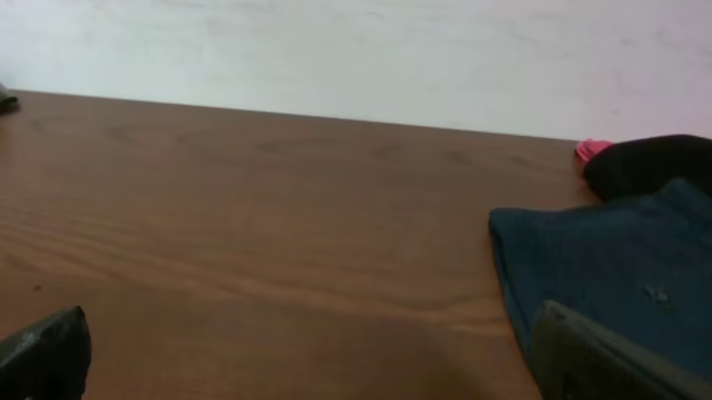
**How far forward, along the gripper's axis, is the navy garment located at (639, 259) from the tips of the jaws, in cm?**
Around 22 cm.

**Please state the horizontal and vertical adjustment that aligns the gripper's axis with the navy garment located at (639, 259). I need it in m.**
Right by 0.26 m, then down by 0.13 m.

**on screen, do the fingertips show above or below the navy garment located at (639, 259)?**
Below.

